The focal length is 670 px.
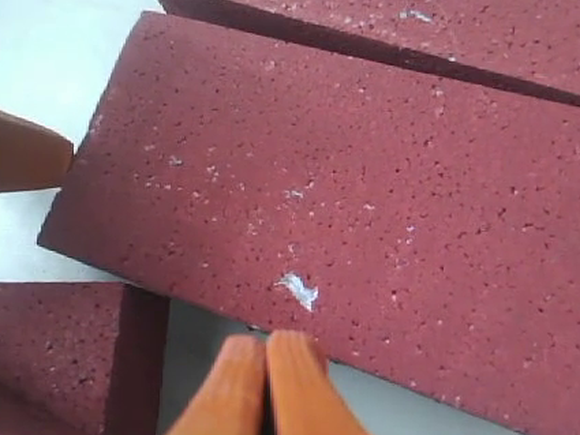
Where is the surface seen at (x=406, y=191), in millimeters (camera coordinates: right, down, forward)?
(45, -10, 261)

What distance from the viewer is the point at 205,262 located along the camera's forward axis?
0.268 metres

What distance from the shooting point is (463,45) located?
0.879ft

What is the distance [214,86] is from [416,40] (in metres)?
0.086

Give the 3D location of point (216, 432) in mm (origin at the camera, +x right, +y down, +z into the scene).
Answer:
(-9, 26, 83)

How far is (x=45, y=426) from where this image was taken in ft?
0.796

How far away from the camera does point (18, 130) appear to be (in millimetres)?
268

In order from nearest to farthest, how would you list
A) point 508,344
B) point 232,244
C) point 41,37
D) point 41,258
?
point 508,344 → point 232,244 → point 41,258 → point 41,37

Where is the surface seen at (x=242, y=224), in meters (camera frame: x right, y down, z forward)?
(-0.019, 0.003, 0.269)

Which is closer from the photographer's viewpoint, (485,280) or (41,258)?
(485,280)

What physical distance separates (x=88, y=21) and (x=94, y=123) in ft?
0.341

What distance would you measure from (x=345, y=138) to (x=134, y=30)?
4.41 inches

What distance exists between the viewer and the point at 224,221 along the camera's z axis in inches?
10.65

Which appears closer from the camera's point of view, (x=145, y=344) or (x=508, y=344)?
(x=508, y=344)

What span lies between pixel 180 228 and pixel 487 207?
0.120 m

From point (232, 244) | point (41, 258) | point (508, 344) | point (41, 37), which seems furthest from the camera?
point (41, 37)

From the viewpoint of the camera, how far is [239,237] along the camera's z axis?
0.268 metres

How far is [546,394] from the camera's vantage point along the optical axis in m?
0.233

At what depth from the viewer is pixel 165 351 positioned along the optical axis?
31.2 cm

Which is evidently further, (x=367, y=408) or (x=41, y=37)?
(x=41, y=37)

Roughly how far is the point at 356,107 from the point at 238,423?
20.4cm

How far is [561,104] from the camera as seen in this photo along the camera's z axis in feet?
0.849
